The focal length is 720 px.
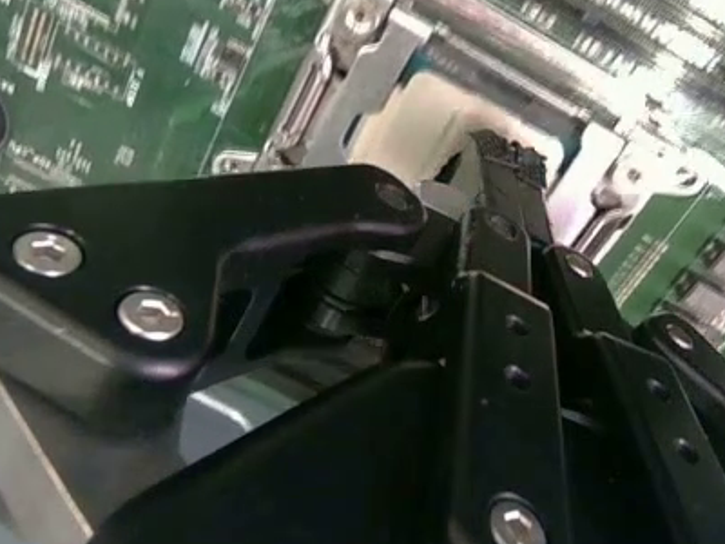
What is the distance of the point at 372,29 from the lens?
15.0cm

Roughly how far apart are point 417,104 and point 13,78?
10.1cm

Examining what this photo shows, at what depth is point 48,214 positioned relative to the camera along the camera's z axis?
0.08 m

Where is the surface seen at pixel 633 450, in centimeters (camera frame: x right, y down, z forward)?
(3.1, 2.0, 8.1)

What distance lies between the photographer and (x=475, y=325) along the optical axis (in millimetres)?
87

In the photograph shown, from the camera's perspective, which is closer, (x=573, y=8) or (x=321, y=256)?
(x=321, y=256)

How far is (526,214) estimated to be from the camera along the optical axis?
13.5 cm

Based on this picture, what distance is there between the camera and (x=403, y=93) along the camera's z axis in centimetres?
15.6

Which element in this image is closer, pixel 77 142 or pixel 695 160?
pixel 695 160

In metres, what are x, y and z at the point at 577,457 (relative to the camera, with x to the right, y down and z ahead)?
(0.026, 0.022, 0.085)

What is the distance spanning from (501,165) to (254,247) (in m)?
0.07

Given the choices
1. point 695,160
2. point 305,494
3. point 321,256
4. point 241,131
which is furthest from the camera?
point 241,131

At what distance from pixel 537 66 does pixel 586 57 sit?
0.01m

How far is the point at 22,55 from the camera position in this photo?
178 millimetres

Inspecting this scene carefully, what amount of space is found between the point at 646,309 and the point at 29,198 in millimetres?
145

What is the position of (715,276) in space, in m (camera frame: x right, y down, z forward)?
(0.084, 0.001, 0.164)

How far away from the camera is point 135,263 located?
0.254ft

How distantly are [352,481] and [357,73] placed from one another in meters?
0.11

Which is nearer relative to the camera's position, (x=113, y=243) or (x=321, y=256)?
(x=113, y=243)

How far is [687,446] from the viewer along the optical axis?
82mm

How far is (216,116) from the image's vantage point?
0.18m

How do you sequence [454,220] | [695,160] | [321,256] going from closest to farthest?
[321,256]
[454,220]
[695,160]

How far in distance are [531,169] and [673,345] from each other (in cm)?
5.7
